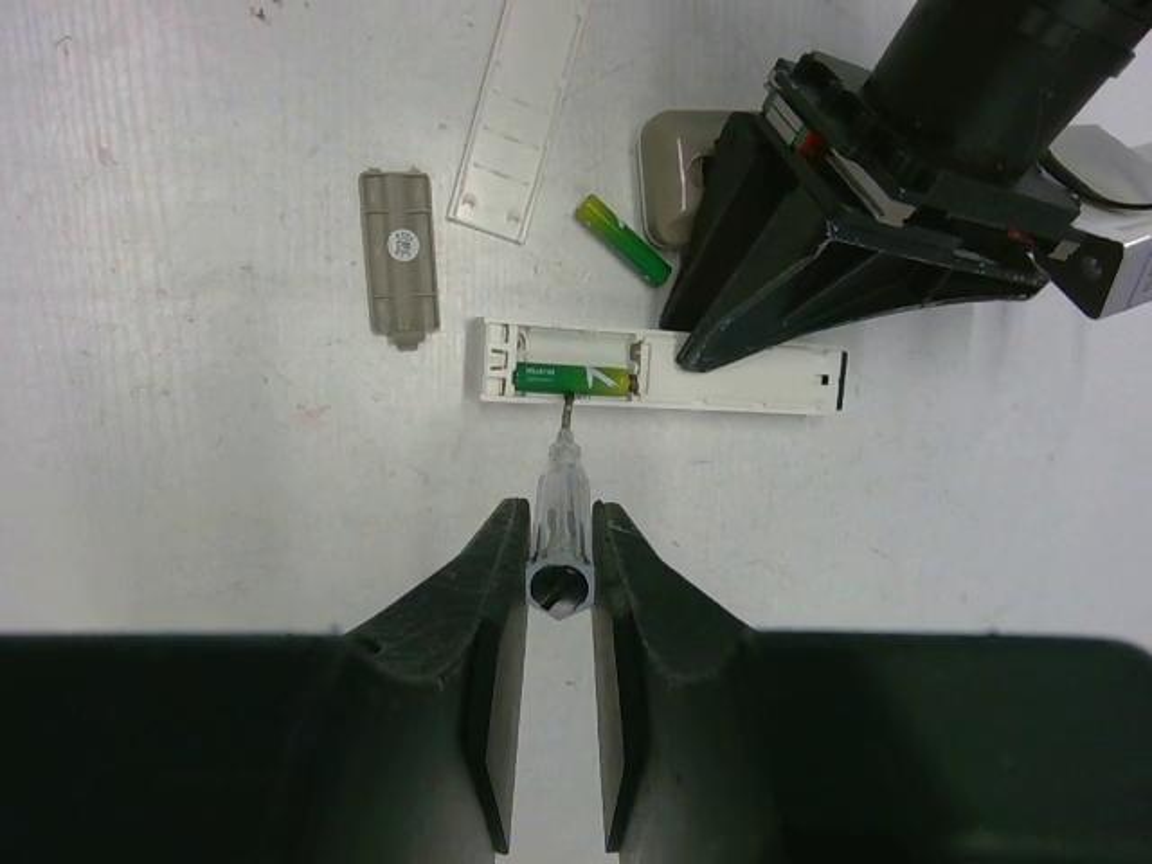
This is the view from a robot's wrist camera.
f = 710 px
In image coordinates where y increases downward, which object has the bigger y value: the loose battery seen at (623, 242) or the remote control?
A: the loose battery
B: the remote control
B: the remote control
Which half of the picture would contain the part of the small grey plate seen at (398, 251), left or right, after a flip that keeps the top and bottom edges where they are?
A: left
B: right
B: right
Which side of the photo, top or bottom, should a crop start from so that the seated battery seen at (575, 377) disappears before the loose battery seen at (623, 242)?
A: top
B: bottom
B: bottom
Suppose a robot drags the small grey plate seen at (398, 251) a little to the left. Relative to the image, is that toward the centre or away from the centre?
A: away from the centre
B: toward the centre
A: away from the centre
